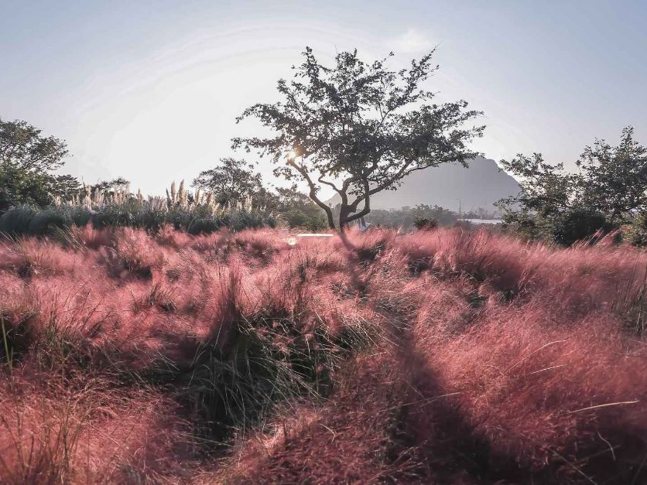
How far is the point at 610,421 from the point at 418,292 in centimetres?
188

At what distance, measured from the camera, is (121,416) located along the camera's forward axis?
1909 millimetres

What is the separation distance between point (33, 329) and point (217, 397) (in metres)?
1.25

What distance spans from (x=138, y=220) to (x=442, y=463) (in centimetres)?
872

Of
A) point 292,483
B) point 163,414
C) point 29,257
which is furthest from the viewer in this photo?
point 29,257

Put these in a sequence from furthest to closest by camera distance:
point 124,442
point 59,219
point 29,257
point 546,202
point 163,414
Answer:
1. point 546,202
2. point 59,219
3. point 29,257
4. point 163,414
5. point 124,442

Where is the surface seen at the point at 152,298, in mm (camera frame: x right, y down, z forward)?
(-1350, 441, 3185)

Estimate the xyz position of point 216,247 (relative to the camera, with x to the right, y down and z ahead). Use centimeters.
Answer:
(-138, 7, 520)

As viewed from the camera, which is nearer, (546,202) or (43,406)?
(43,406)

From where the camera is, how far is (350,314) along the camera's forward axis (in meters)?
2.70

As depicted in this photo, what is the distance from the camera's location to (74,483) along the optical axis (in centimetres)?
134

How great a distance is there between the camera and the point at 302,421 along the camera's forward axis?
1.72m

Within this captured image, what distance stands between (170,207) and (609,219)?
41.3 ft

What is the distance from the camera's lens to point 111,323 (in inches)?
102

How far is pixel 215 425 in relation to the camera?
225 cm

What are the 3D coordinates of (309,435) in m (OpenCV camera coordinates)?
(-0.05, 0.77, 1.60)

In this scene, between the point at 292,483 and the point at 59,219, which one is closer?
the point at 292,483

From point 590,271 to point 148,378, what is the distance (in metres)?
4.40

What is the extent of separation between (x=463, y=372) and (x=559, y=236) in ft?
36.7

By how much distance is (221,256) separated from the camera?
15.3ft

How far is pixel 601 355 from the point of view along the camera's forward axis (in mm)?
1724

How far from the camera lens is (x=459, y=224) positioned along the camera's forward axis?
8.47 metres

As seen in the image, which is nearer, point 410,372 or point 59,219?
point 410,372
